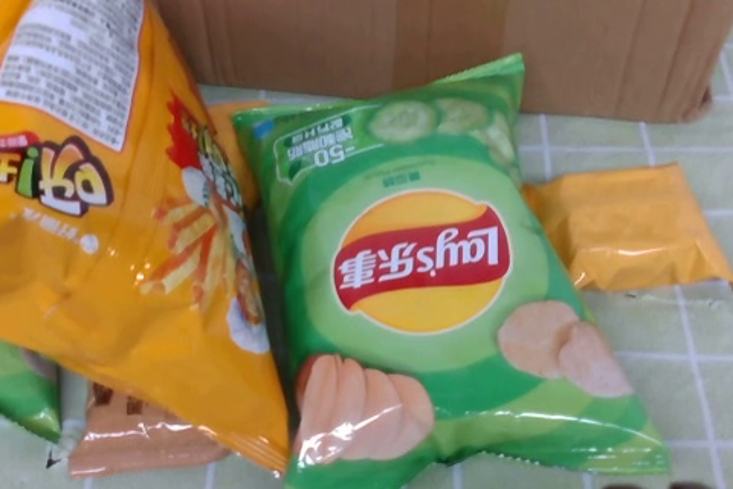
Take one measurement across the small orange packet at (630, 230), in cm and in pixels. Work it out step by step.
Actual size ≈ 5.5 cm
Endpoints: (625, 168), (636, 289)
Size in pixels = √((636 - 625)² + (289 - 168)²) = 121 px
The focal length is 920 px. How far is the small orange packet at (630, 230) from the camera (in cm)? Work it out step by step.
Depth = focal length × actual size / size in pixels = 920 × 5.5 / 121 = 41.8 cm
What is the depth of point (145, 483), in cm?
36.4
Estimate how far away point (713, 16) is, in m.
0.402
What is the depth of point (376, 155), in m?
0.381
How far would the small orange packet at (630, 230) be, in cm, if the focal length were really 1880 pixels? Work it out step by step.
Depth = focal length × actual size / size in pixels = 1880 × 5.5 / 121 = 85.5 cm
